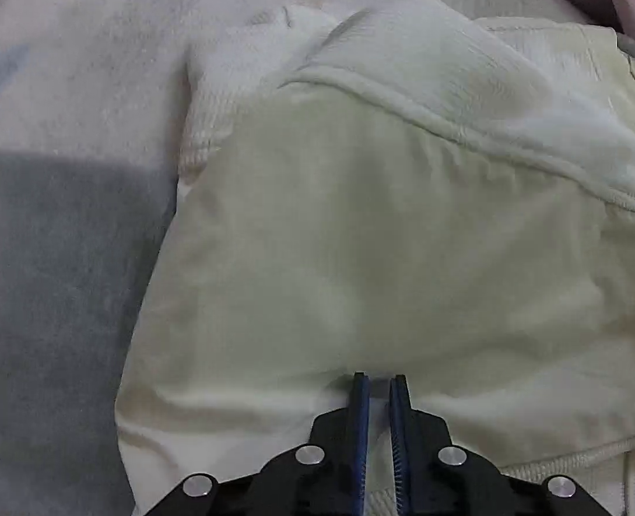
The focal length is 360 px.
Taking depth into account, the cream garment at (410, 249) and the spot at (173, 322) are 76 millimetres apart.
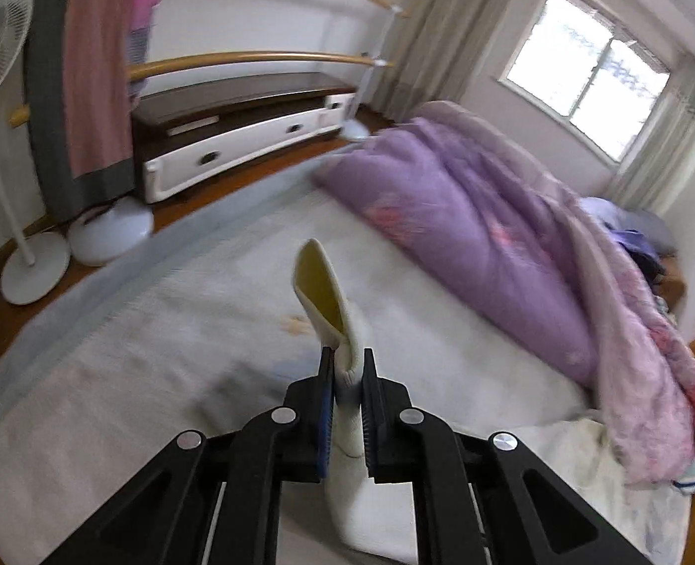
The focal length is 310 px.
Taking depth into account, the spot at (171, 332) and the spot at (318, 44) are 2155 millimetres apart.
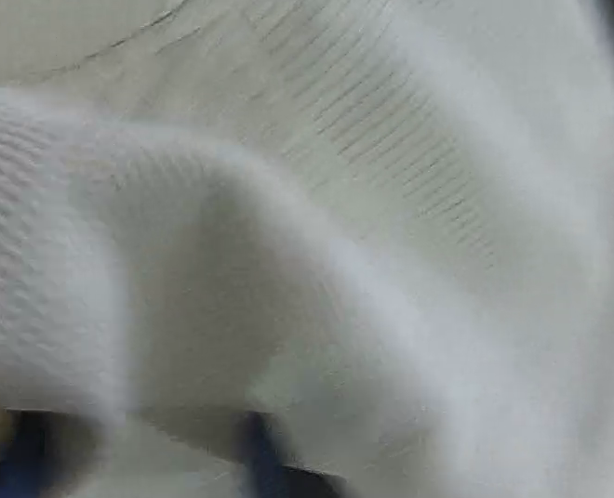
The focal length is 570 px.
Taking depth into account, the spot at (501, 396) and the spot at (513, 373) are 12 millimetres apart.
